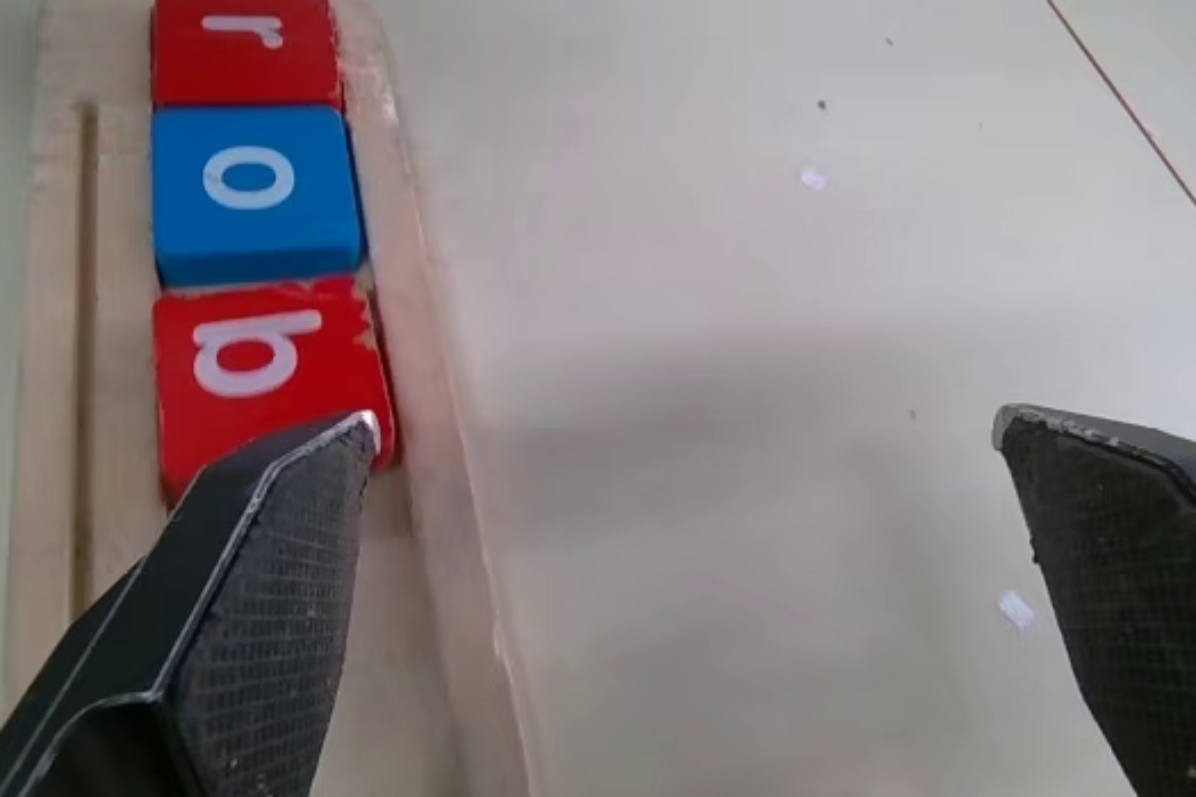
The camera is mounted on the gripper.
I need the width of the blue block. 3.1 cm
distance camera the blue block 14.4 cm
